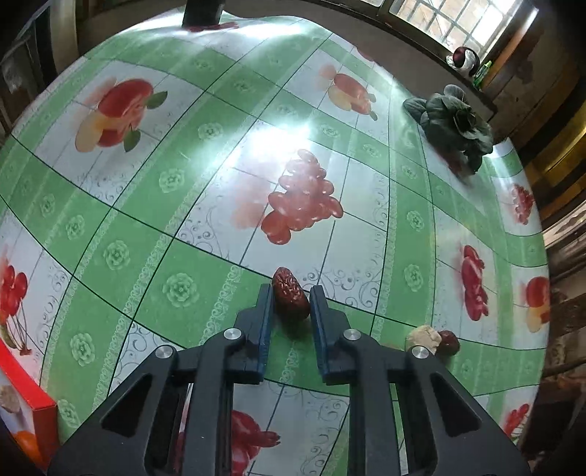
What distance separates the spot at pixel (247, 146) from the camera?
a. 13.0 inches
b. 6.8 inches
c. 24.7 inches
b. 6.8 inches
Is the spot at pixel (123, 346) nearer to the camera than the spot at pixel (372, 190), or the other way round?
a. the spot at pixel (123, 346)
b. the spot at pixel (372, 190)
a. the spot at pixel (123, 346)
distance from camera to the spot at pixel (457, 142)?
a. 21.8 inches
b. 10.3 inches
b. 10.3 inches
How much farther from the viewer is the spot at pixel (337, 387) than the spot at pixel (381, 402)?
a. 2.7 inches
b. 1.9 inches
a. 2.7 inches
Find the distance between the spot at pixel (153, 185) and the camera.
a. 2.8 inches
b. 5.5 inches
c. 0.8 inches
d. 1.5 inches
b. 5.5 inches
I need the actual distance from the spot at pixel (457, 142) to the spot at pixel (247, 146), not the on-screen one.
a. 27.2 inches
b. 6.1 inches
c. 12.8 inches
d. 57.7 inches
c. 12.8 inches
